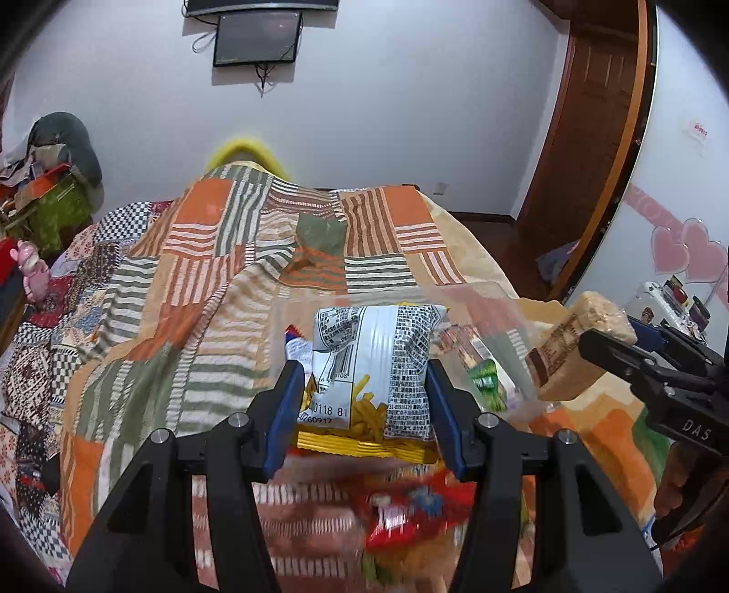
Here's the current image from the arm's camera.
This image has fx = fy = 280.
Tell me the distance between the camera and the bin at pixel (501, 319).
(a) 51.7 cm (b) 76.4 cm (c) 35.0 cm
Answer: (c)
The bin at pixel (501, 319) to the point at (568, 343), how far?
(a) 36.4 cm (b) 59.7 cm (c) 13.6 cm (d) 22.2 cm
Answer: (d)
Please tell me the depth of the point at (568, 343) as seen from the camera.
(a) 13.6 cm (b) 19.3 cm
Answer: (a)
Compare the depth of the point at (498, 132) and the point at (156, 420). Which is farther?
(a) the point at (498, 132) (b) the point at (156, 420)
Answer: (a)
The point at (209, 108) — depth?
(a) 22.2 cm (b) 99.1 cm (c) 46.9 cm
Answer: (b)
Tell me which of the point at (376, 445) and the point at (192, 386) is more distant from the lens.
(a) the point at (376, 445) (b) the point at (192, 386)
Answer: (b)
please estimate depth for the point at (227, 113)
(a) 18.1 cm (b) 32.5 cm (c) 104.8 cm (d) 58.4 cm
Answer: (c)
